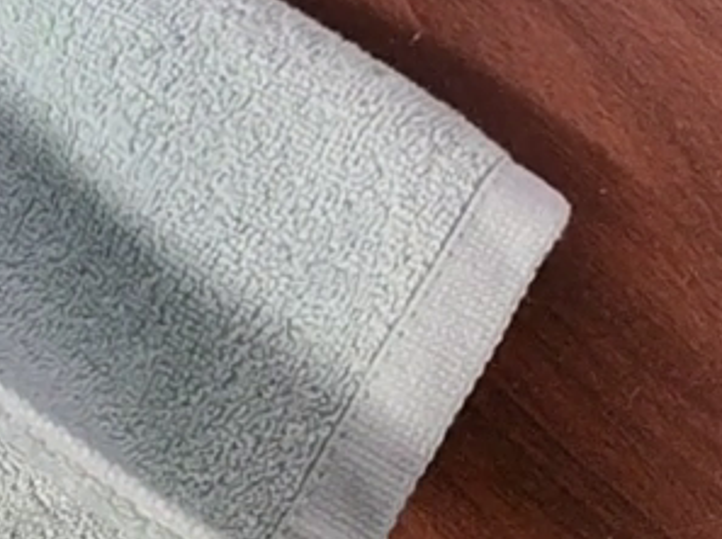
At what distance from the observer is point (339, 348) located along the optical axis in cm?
14.0

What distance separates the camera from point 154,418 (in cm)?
14.0

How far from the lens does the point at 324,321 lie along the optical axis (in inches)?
5.54

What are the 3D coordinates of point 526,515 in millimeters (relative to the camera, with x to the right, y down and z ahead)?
(31, 45, 144)

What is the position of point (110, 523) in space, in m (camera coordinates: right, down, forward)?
(-0.045, 0.048, 0.143)

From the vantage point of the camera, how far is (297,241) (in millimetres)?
143

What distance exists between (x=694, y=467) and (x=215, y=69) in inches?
4.55

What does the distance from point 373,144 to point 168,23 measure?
0.046m

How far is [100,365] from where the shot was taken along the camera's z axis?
14.3 cm

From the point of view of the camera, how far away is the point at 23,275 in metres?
0.147

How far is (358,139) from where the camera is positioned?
5.61 inches

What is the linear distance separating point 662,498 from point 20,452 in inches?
4.72

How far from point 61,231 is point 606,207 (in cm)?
10.2

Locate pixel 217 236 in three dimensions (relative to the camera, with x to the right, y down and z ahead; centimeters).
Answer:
(-2.5, -0.6, 14.5)

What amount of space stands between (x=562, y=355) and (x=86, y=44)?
0.353 ft

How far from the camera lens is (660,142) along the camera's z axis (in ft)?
0.488

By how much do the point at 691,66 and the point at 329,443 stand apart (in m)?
0.098

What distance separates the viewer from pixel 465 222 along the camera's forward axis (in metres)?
0.140
